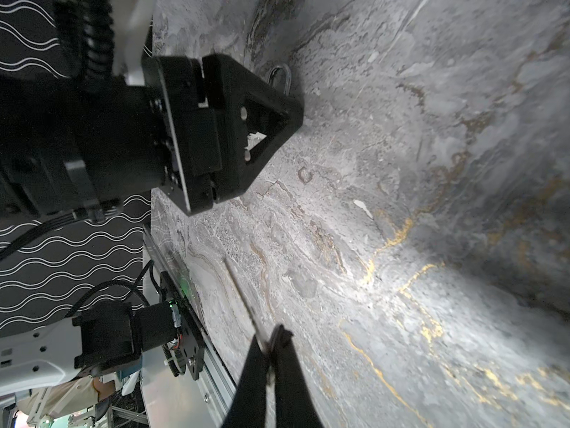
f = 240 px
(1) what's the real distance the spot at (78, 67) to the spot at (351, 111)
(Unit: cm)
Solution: 13.5 cm
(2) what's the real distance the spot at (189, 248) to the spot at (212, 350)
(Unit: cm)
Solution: 14.1 cm
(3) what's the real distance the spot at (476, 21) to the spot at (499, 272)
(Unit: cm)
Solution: 9.7 cm
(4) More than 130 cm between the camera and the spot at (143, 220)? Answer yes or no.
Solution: no
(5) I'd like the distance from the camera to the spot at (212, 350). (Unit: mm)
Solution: 325 mm
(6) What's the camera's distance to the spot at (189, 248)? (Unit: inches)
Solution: 14.5 in
